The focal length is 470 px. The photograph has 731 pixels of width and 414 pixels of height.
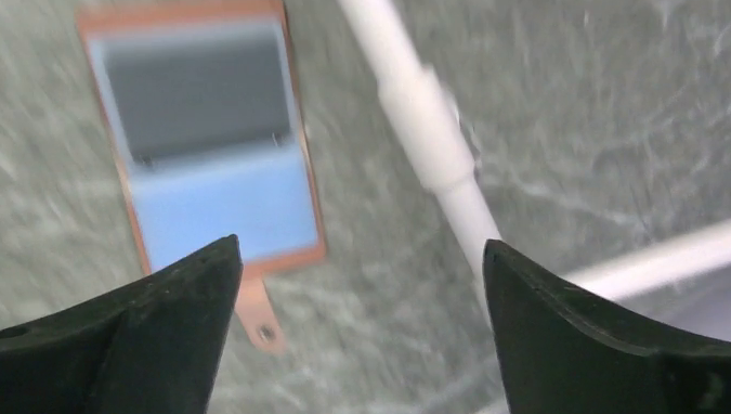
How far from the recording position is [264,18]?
0.868 feet

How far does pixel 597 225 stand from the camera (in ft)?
1.24

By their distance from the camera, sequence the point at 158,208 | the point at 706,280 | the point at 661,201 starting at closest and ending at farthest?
1. the point at 158,208
2. the point at 661,201
3. the point at 706,280

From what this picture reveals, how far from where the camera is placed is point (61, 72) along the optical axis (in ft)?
0.79

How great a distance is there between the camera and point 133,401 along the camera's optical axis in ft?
0.29

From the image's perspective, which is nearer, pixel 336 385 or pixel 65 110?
pixel 65 110

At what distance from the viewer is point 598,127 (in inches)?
14.05

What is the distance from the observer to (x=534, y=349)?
103 millimetres

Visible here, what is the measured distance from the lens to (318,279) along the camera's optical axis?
31.0cm

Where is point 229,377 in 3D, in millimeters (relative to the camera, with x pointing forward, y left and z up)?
(306, 87, -109)

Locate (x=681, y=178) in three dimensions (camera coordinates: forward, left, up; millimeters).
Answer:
(397, -274, 25)

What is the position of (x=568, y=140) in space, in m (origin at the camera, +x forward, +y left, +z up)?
(0.350, -0.153, 0.050)

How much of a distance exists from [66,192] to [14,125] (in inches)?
1.60

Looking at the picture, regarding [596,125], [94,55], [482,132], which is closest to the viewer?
[94,55]

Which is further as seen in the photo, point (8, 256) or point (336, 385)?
point (336, 385)

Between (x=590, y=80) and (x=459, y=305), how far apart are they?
19.5 centimetres

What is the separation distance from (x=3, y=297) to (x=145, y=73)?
14.2 centimetres

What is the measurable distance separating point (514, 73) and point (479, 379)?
0.772ft

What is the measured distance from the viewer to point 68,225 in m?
0.26

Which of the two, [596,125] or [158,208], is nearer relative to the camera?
[158,208]

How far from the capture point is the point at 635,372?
0.205ft

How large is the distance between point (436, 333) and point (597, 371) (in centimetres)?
28.4

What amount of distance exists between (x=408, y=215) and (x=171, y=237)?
5.89 inches
